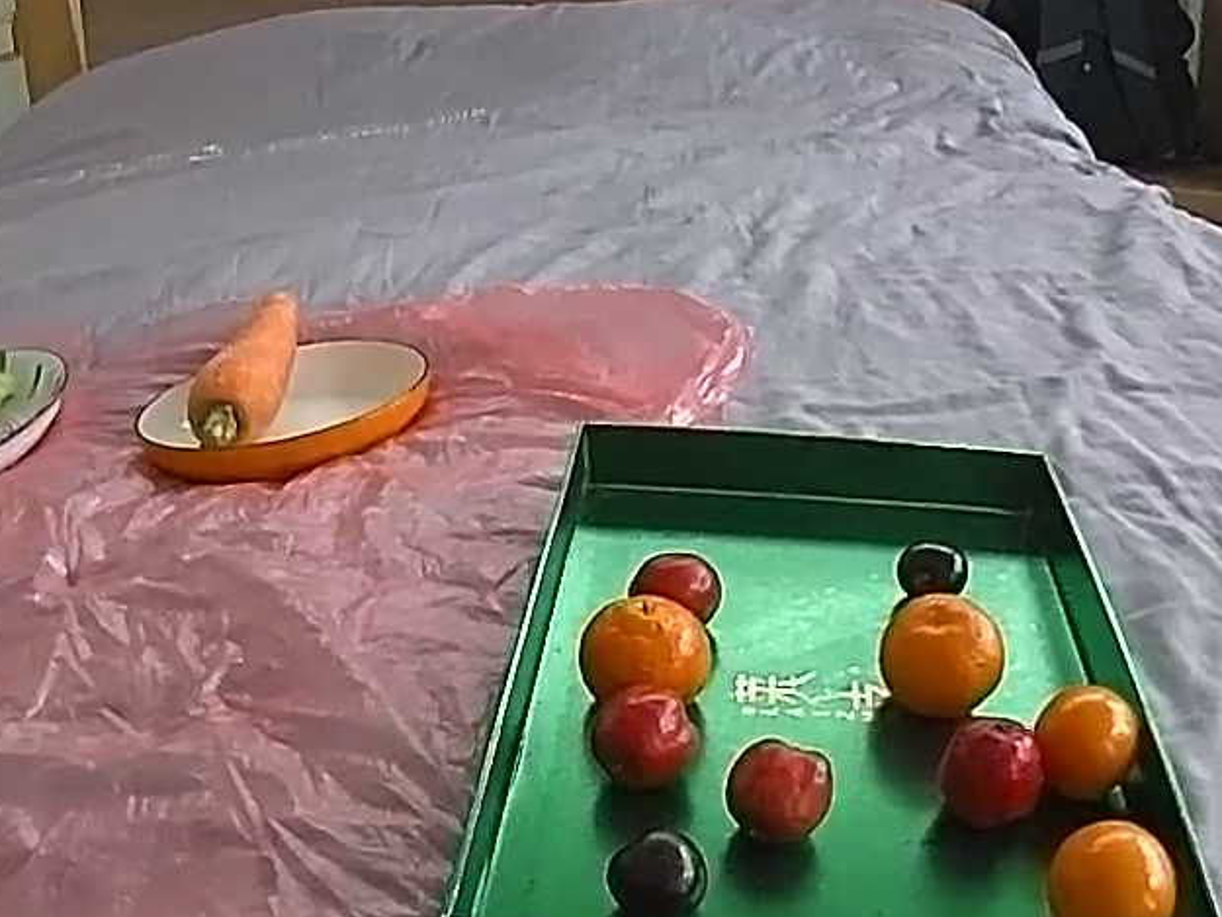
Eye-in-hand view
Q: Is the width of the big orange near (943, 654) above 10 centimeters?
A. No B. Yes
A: A
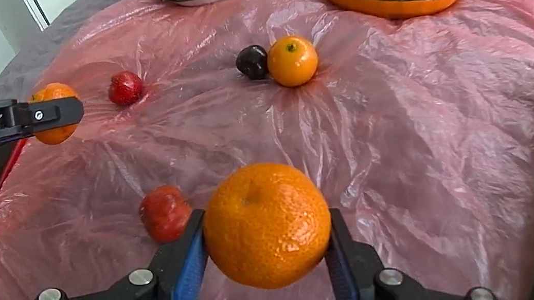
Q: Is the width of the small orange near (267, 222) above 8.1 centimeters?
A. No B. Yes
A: A
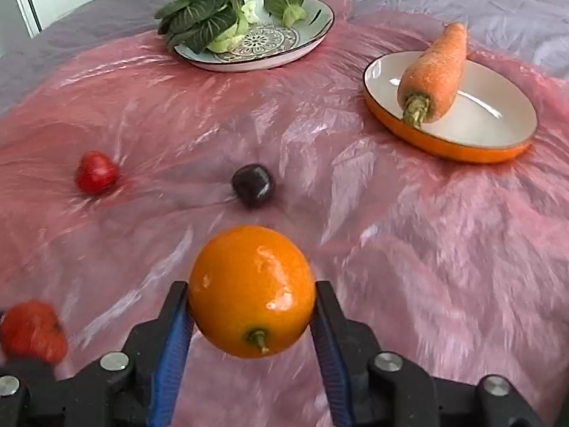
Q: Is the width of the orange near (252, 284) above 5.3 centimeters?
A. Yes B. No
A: B
